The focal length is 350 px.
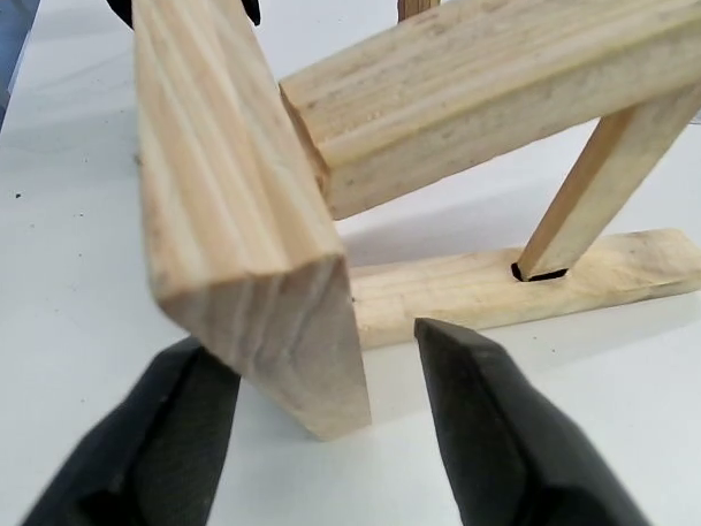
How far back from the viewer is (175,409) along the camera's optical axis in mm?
61

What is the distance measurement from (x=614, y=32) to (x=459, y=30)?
33 mm

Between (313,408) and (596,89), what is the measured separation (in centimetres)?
11.0

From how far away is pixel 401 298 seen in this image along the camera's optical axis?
169 mm

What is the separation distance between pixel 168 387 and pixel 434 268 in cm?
13.9

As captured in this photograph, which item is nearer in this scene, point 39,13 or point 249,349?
point 249,349

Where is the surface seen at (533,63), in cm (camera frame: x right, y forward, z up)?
(4.0, 8.0, 4.3)

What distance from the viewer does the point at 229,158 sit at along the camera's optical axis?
63 mm

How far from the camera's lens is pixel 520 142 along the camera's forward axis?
3.57 inches

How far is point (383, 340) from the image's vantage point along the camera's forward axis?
163 mm

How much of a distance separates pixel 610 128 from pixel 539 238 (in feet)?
0.175

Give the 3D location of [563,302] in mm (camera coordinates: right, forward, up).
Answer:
(103, 170, -19)

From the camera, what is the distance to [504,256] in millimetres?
182

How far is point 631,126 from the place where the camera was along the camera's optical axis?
10.6 cm

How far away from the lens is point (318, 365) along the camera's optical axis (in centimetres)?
7.9

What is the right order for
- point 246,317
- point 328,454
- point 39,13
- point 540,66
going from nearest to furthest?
point 246,317
point 540,66
point 328,454
point 39,13

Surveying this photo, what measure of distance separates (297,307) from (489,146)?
6.4cm

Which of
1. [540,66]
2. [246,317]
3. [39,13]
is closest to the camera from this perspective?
[246,317]

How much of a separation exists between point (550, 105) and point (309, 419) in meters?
0.104

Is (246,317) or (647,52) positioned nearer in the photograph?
(246,317)

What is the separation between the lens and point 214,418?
75mm

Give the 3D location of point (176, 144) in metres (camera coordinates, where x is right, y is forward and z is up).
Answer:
(-0.031, 0.064, 0.021)

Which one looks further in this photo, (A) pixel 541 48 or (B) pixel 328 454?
(B) pixel 328 454
